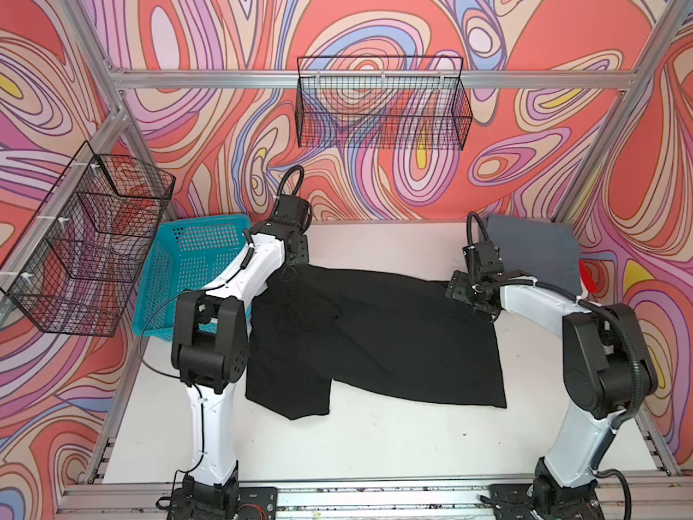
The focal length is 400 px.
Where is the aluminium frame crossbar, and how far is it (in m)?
(120, 80), 0.911 m
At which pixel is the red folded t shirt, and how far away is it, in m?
(591, 286), 1.058 m
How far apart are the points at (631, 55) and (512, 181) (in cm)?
39.2
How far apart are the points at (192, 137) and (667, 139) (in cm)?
111.8
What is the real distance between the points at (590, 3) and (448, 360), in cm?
80.6
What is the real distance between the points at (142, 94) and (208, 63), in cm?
19.4
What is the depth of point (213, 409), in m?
0.584
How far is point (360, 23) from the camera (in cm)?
86.5
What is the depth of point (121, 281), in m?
0.779
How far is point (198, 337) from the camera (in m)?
0.552
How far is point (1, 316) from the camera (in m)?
0.609
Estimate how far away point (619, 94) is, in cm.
96.4
